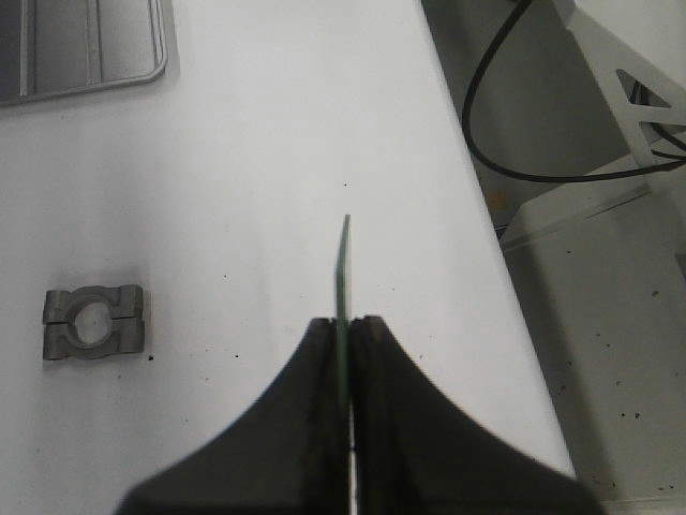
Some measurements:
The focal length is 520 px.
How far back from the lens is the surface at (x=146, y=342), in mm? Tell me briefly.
The surface at (x=146, y=342) lies at roughly 300 millimetres from the camera.
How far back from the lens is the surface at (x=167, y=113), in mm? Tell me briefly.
The surface at (x=167, y=113) lies at roughly 349 millimetres from the camera.
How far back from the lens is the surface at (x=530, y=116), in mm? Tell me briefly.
The surface at (x=530, y=116) lies at roughly 1219 millimetres from the camera.
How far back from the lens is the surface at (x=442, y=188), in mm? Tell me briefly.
The surface at (x=442, y=188) lies at roughly 329 millimetres from the camera.
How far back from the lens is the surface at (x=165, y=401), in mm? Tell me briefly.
The surface at (x=165, y=401) lies at roughly 290 millimetres from the camera.
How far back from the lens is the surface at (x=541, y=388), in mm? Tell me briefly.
The surface at (x=541, y=388) lies at roughly 291 millimetres from the camera.
